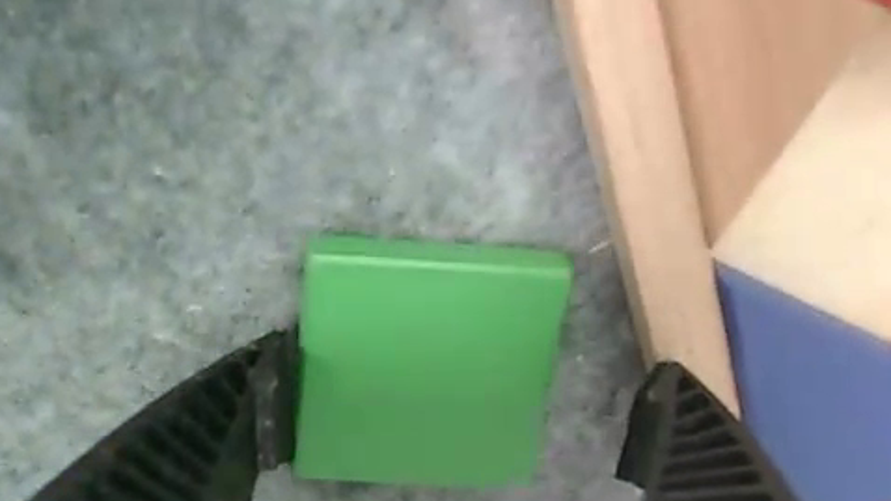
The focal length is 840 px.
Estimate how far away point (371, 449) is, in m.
0.128
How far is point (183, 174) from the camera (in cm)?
11.7
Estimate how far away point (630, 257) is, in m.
0.118
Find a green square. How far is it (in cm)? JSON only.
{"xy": [429, 369], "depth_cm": 12.4}
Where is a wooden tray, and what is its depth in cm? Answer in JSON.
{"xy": [606, 41], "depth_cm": 10.7}
